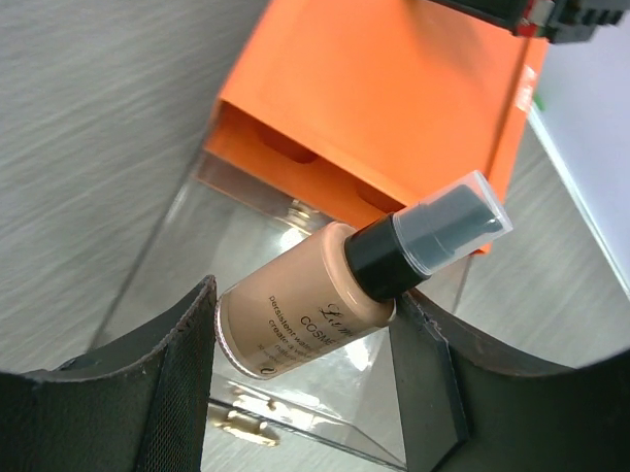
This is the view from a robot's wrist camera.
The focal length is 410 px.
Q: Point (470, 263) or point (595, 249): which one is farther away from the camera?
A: point (595, 249)
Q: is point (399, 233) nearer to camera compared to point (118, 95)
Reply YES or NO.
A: YES
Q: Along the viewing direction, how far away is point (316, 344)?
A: 4.9 in
